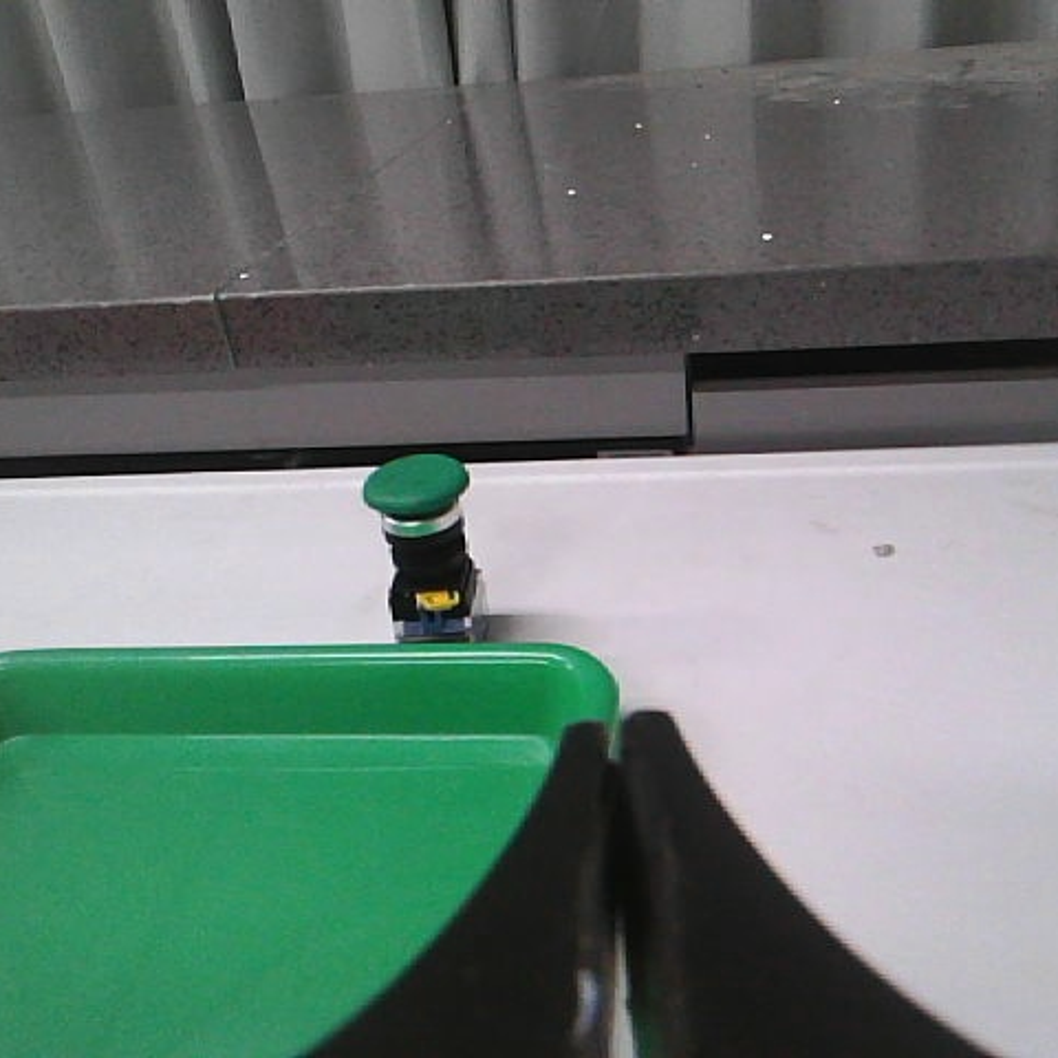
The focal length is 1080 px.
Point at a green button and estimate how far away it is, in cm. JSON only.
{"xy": [417, 486], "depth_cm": 38.8}
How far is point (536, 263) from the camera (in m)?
0.537
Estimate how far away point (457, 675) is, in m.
0.381
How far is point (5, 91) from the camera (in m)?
1.061
